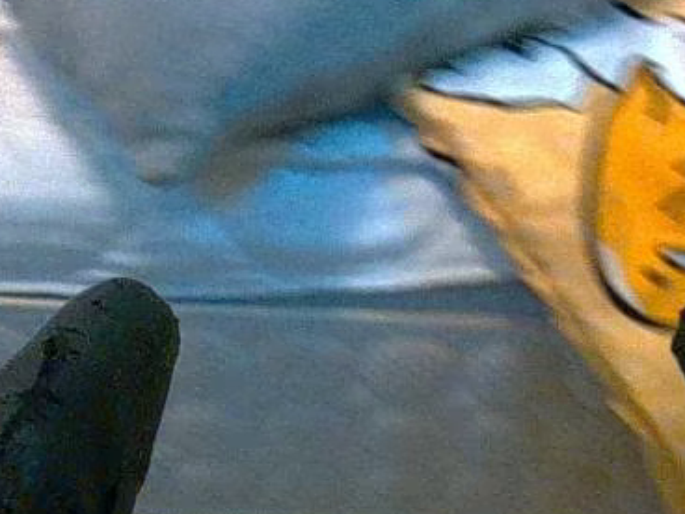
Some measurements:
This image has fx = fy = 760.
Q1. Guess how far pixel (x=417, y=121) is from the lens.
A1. From where the picture was taken, pixel (x=417, y=121) is about 416 millimetres away.

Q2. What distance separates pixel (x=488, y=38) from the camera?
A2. The z-distance from the camera to pixel (x=488, y=38) is 441 millimetres.

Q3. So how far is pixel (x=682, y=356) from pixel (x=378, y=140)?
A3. The straight-line distance between pixel (x=682, y=356) and pixel (x=378, y=140) is 338 millimetres.

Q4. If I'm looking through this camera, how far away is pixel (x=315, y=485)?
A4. Pixel (x=315, y=485) lies at roughly 545 millimetres from the camera.

